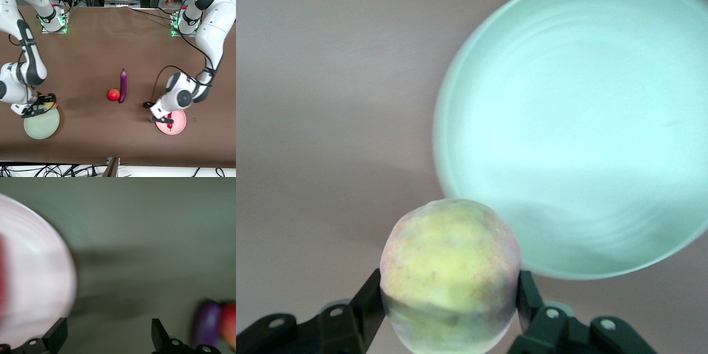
What's the depth to the green plate at x=583, y=148? Roughly 23.7 cm
depth check: the peach at x=451, y=273 vs the point at x=287, y=207, which is farther The point at x=287, y=207
Distance of the point at x=260, y=151 from the lens? Roughly 27.8 cm
Give me the depth of the point at x=664, y=137. Roughly 22.7 cm
Let me know the depth of the point at x=515, y=115. Roughly 23.8 cm
Tell me the distance from the camera to the point at x=611, y=11. Roughly 21.3 cm
The point at x=283, y=218 and the point at x=664, y=137: distance? Roughly 36.2 cm
